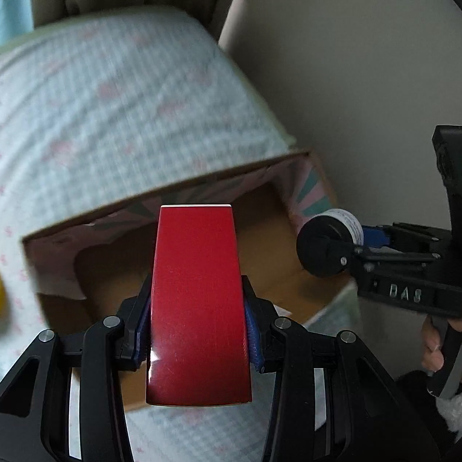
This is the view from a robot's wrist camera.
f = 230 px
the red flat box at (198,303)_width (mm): 39
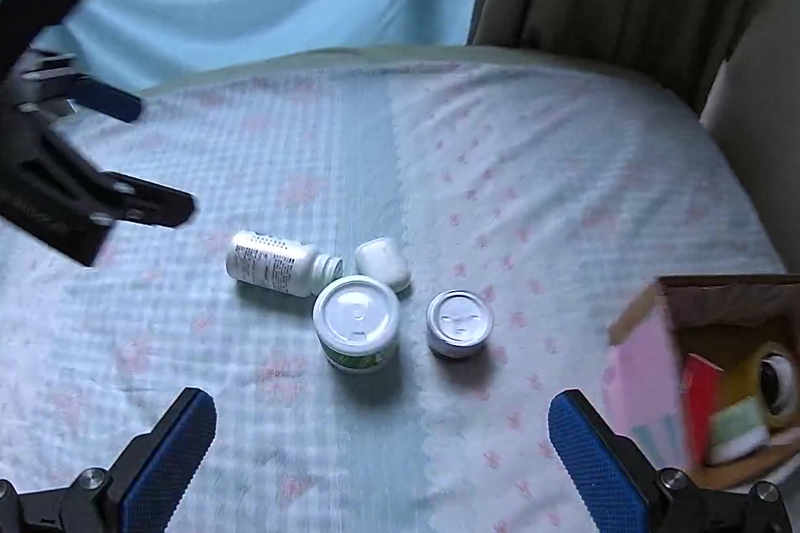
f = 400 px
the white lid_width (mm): 67
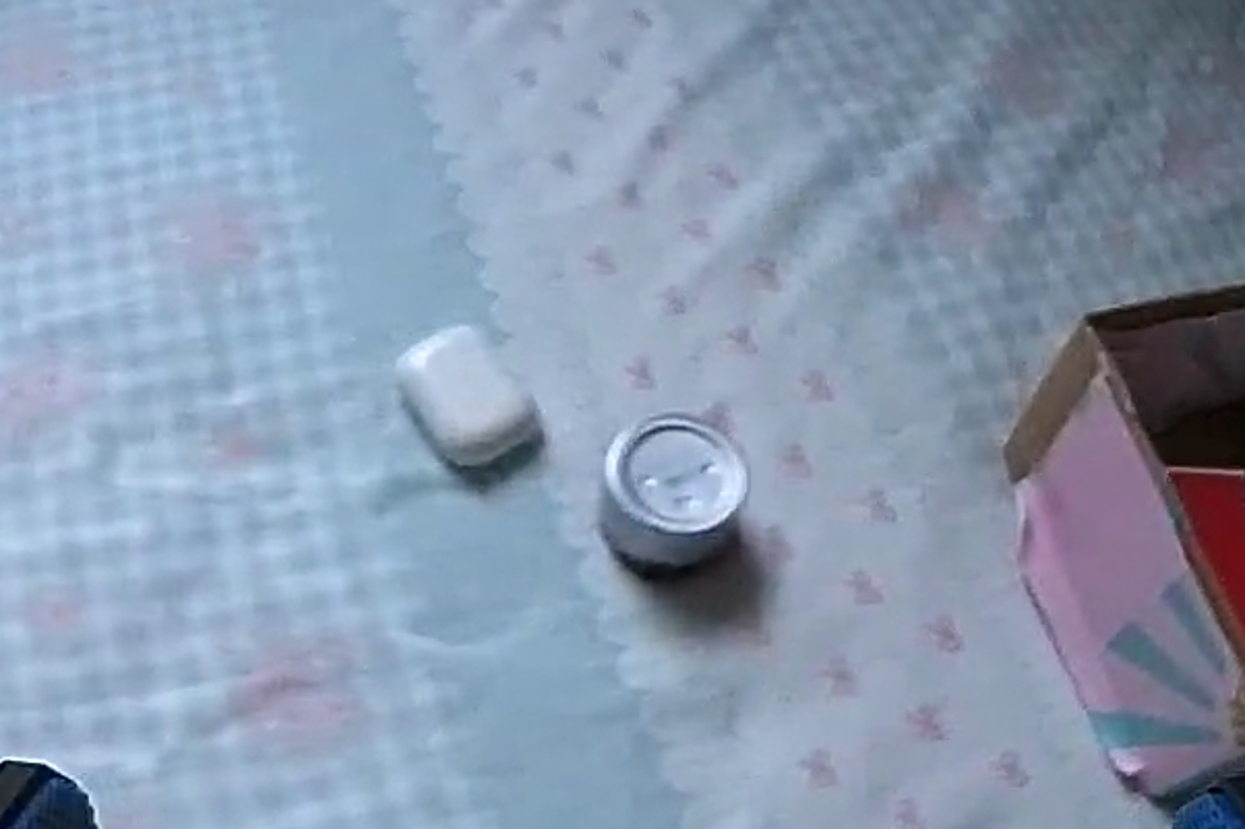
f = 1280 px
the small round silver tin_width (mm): 54
